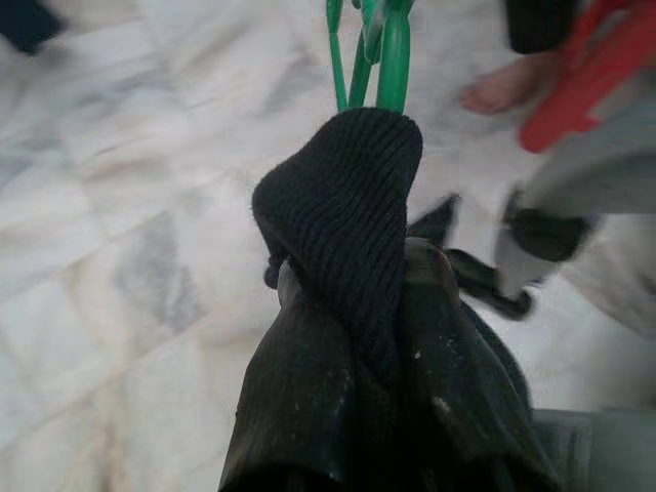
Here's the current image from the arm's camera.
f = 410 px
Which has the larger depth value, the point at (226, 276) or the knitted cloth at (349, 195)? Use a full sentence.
When the point at (226, 276) and the knitted cloth at (349, 195) are compared by camera distance, the farther is the point at (226, 276).
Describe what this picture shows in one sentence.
A dark gripper holds a black ribbed piece of fabric, possibly a sock, beside green plastic loops or clips, above a pale marbled tile floor with a bare foot and blurry red and grey objects at the right.
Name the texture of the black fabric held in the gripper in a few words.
Ribbed knit
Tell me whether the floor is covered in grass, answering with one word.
No
